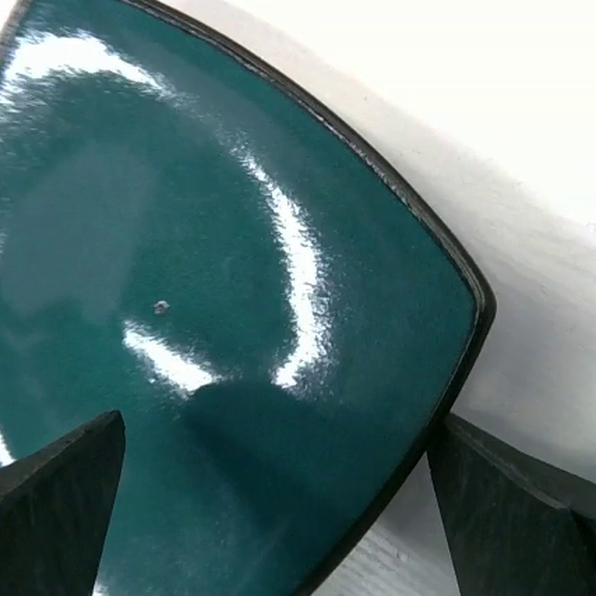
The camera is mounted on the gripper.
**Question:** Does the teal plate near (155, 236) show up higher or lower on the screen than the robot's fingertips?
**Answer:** Higher

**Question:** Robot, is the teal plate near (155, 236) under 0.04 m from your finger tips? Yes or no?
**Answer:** No

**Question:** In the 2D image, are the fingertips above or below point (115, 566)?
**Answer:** Above

